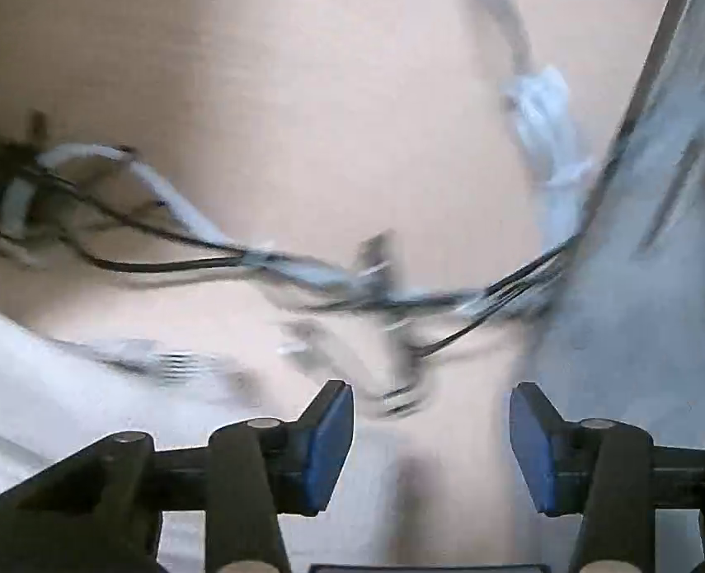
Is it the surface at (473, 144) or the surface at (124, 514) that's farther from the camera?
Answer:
surface at (473, 144)
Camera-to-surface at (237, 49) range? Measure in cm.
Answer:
37.5
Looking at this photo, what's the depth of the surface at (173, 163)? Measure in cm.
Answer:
42.8
